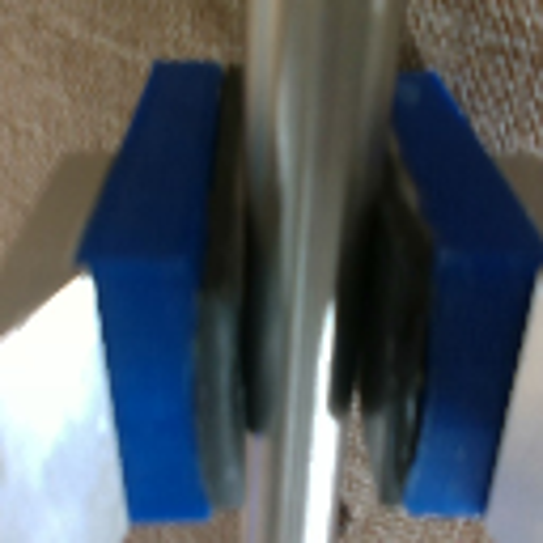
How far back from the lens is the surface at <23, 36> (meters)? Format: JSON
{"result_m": 0.38}
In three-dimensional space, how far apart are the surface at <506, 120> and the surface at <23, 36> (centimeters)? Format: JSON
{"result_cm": 33}
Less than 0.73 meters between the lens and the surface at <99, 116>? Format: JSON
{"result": true}
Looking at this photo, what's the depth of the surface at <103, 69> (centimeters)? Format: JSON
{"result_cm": 36}
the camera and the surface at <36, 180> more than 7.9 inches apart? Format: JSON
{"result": true}
